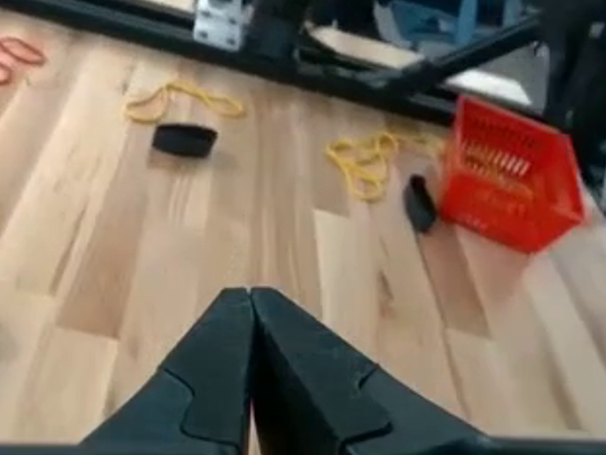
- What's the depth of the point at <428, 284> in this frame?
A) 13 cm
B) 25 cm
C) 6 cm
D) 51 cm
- D) 51 cm
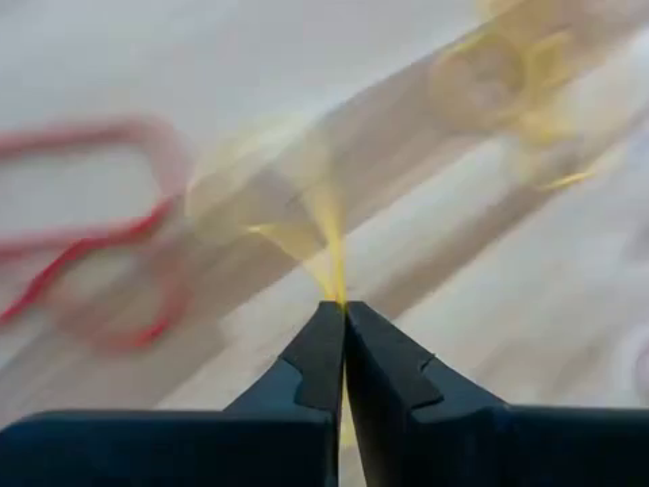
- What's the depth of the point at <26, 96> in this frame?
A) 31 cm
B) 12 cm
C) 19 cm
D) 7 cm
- B) 12 cm
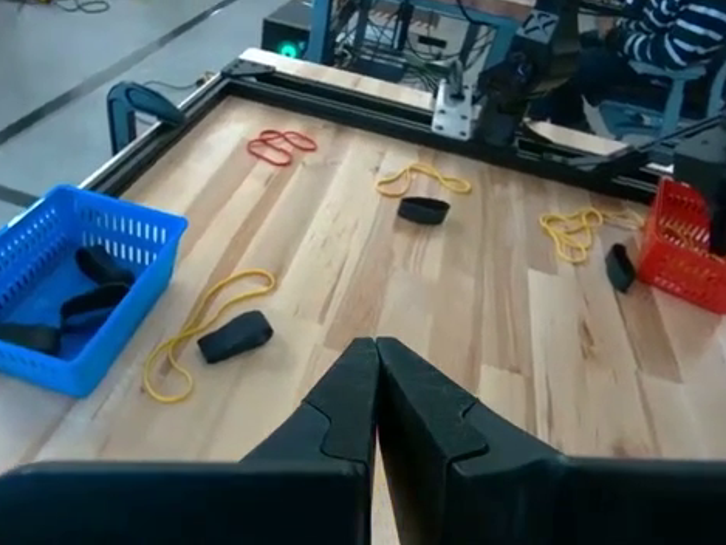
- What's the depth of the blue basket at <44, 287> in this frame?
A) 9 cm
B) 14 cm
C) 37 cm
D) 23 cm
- C) 37 cm
